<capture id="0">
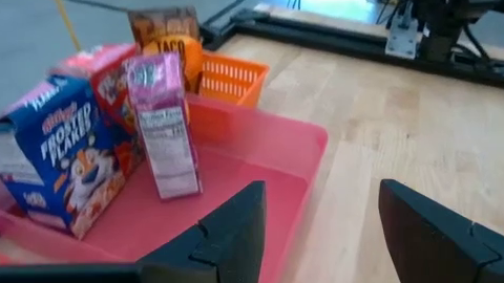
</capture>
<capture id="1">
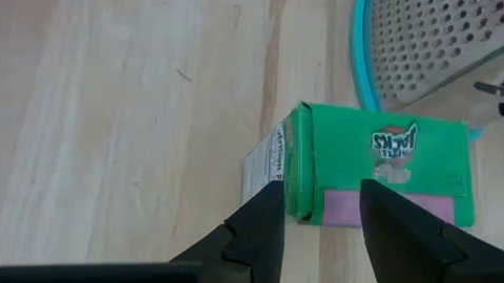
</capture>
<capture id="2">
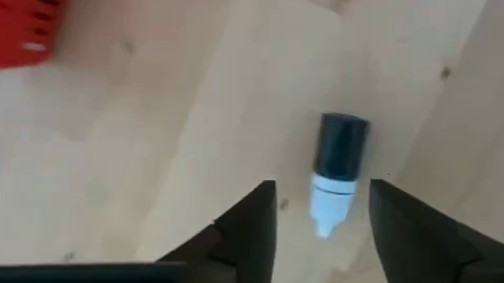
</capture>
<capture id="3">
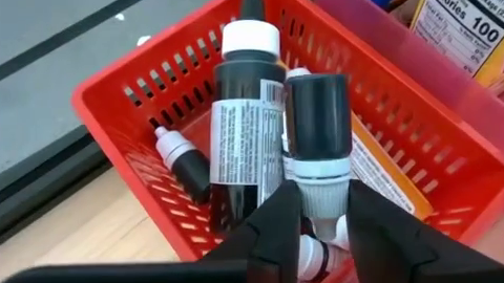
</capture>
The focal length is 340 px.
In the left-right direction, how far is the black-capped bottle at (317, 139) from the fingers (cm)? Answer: 0.2 centimetres to the left.
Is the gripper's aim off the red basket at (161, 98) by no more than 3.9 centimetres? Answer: No.
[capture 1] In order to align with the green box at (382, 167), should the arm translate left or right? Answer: Right.
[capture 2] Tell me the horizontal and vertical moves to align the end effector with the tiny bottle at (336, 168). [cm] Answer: 0.7 centimetres to the right / 0.1 centimetres up.
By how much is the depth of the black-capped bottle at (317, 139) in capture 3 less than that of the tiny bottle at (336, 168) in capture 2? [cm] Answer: 2.9 centimetres.
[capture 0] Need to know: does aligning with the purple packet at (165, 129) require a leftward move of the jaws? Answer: Yes.
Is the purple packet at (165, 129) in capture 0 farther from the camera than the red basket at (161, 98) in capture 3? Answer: Yes.
